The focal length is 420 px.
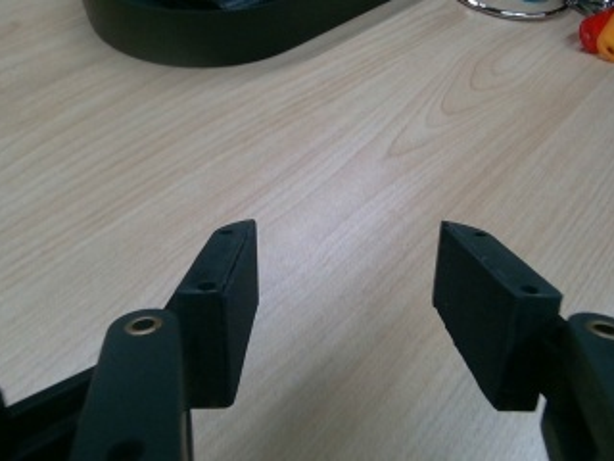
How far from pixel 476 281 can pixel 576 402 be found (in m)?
0.026

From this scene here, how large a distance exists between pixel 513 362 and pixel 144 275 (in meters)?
0.122

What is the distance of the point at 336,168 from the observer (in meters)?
0.185

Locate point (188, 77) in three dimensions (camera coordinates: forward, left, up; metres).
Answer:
(0.219, 0.062, 0.081)

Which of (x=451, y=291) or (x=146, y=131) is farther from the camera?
(x=146, y=131)

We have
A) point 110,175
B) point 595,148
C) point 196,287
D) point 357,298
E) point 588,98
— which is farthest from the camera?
point 588,98

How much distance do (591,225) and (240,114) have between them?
0.538 ft

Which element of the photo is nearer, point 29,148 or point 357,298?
point 357,298

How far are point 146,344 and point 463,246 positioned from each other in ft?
0.209

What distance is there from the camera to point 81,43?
0.769 ft

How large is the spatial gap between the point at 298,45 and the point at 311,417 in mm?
201

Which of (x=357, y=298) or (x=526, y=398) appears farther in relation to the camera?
(x=357, y=298)

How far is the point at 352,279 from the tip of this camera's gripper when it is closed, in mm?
42

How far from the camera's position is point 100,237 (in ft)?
0.519

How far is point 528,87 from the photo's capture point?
0.227 meters

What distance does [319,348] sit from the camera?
137 millimetres

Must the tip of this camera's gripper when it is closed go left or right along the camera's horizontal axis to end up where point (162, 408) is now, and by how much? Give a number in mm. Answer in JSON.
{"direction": "left", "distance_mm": 28}

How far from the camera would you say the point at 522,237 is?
0.167 m

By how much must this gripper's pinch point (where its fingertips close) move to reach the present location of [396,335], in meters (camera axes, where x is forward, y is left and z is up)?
(0.028, -0.020, -0.029)

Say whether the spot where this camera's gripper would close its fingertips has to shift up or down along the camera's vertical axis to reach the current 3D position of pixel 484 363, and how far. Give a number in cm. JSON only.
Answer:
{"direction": "down", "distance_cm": 1.9}

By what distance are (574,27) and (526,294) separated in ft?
0.925

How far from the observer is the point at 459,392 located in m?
0.130

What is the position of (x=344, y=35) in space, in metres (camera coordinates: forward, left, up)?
(0.250, -0.023, 0.118)

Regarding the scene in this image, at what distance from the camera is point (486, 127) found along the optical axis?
8.09 inches

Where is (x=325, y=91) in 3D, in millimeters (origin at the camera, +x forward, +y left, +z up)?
(217, -10, 73)

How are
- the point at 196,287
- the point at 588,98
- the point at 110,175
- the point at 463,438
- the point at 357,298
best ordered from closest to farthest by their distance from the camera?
1. the point at 196,287
2. the point at 463,438
3. the point at 357,298
4. the point at 110,175
5. the point at 588,98

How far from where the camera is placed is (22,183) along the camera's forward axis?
0.172 metres
